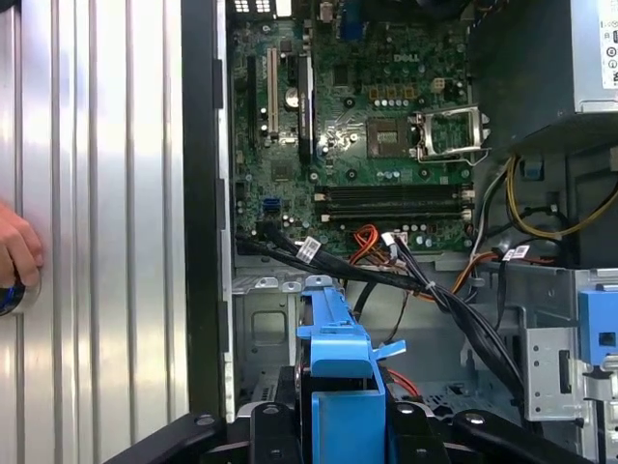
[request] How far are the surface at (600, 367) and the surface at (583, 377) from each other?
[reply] 0.5 inches
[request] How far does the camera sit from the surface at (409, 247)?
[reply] 15.3 inches
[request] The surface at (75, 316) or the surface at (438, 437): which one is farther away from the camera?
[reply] The surface at (75, 316)
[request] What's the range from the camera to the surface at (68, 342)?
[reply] 15.9 inches
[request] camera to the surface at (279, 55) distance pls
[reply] 15.3 inches
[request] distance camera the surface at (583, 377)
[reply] 9.8 inches
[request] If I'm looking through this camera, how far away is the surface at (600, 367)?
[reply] 9.8 inches
